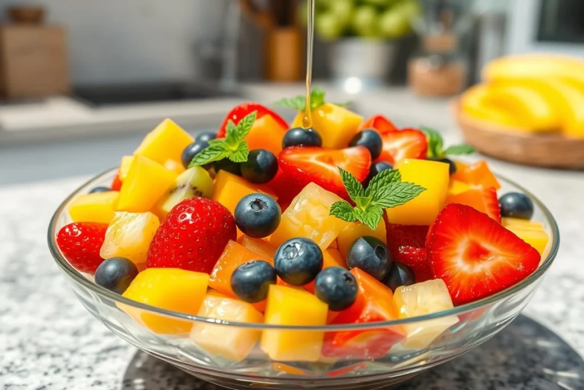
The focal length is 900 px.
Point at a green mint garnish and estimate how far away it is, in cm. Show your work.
Position in the image: (373, 197)
Edges: (329, 211), (423, 188)
Span in pixels = √((423 − 329)² + (211 − 188)²) = 97 px
Real span ≈ 3.6 cm
Distance from the camera = focal length × real span / span in pixels = 900 × 3.6 / 97 = 33.4 cm
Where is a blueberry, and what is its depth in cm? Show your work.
Position in the image: (298, 261)
Edges: (278, 274), (319, 248)
Span in pixels = √((319 − 278)² + (274 − 248)²) = 49 px
Real span ≈ 1.7 cm
Distance from the camera = focal length × real span / span in pixels = 900 × 1.7 / 49 = 31.2 cm
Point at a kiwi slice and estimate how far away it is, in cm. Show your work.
Position in the image: (186, 189)
Edges: (157, 209), (209, 173)
Span in pixels = √((209 − 157)² + (209 − 173)²) = 63 px
Real span ≈ 2.5 cm
Distance from the camera = focal length × real span / span in pixels = 900 × 2.5 / 63 = 35.7 cm
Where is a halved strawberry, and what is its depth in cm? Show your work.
Position in the image: (477, 253)
Edges: (429, 233), (527, 276)
Span in pixels = √((527 − 429)² + (276 − 233)²) = 107 px
Real span ≈ 3.8 cm
Distance from the camera = focal length × real span / span in pixels = 900 × 3.8 / 107 = 32.0 cm
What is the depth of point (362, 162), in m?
0.354
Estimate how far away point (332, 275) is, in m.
0.292
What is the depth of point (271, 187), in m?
0.370
